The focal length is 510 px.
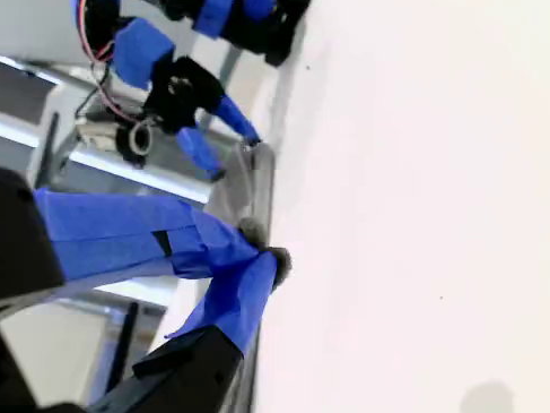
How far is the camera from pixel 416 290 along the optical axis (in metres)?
0.186

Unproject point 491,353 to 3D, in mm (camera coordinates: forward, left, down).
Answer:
(142, -62, 42)

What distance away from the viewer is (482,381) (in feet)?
0.464

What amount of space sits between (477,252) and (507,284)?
18 mm

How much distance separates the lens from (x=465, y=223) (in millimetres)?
172

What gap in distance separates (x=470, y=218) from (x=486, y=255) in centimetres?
1.7

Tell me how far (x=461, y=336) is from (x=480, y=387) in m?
0.018

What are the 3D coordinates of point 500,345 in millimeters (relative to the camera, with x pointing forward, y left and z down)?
(140, -63, 39)

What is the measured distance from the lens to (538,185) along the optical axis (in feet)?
0.481

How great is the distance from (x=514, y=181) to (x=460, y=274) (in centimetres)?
3.5

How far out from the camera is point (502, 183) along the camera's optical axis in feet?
0.530

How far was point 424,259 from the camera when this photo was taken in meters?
0.188

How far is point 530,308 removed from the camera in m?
0.135

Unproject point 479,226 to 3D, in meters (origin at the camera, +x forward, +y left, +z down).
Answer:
(0.165, -0.068, 0.007)

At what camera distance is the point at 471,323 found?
153 millimetres

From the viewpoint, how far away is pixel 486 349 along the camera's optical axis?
14.4 centimetres
